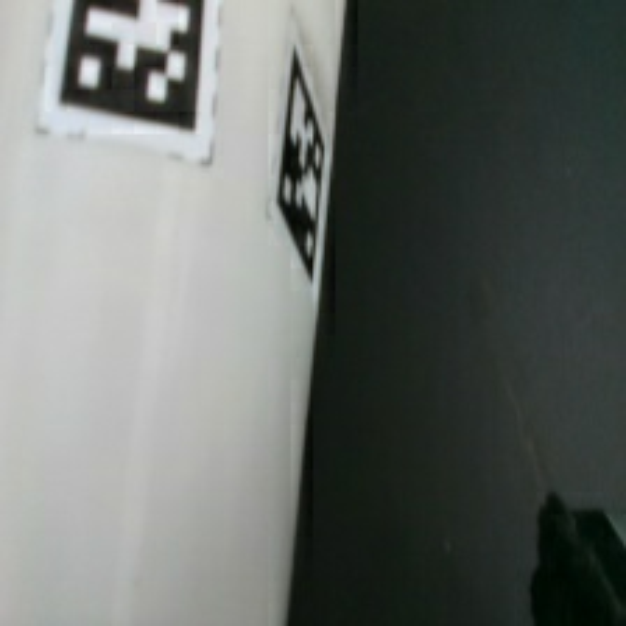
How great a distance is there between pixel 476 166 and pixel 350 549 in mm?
81

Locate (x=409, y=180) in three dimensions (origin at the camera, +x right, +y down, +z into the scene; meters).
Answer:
(0.030, -0.024, 0.144)

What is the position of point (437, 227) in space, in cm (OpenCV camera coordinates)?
(3.7, -1.4, 13.7)

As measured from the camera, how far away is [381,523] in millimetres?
111

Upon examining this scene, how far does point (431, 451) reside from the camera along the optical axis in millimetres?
116

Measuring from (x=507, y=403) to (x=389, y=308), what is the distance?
0.114ft

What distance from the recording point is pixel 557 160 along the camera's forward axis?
14.1 centimetres

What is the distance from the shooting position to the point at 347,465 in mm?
117

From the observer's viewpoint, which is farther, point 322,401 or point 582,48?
point 582,48

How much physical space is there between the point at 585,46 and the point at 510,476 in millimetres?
98

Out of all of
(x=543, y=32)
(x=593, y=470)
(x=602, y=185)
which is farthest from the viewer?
(x=543, y=32)

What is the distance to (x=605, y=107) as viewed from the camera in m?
0.145

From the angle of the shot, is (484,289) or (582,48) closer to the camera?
(484,289)

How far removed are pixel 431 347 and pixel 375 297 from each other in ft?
0.060

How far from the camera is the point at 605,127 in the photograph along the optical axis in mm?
143

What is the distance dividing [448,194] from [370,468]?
2.26 inches

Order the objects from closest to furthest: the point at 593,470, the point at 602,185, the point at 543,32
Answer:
the point at 593,470 < the point at 602,185 < the point at 543,32

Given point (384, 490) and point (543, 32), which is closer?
point (384, 490)

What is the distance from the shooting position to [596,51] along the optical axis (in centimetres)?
15.3

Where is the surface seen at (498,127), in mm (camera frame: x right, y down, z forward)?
(60, -34, 147)

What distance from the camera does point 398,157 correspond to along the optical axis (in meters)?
0.148

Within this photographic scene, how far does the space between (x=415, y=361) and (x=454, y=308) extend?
0.60 inches

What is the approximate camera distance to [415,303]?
0.130 m
